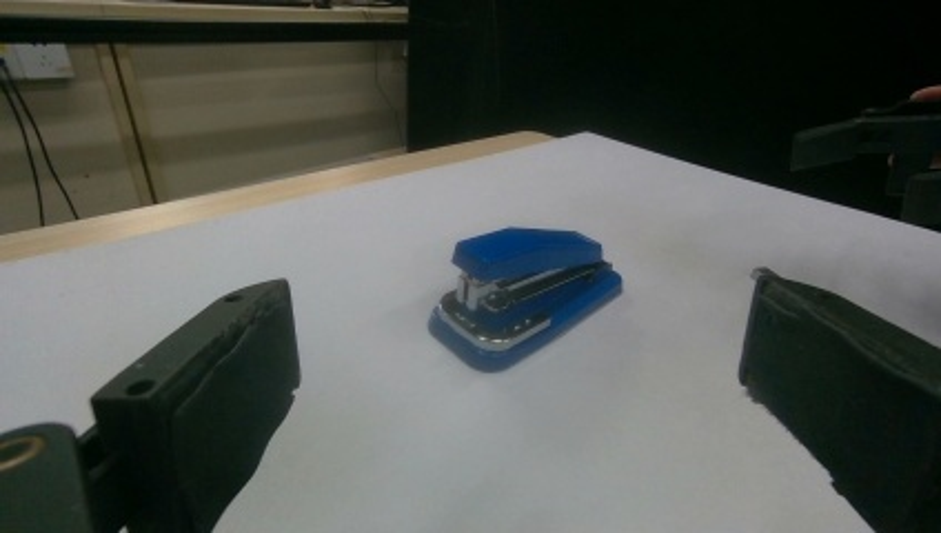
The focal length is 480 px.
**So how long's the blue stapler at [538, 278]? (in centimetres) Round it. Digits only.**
11

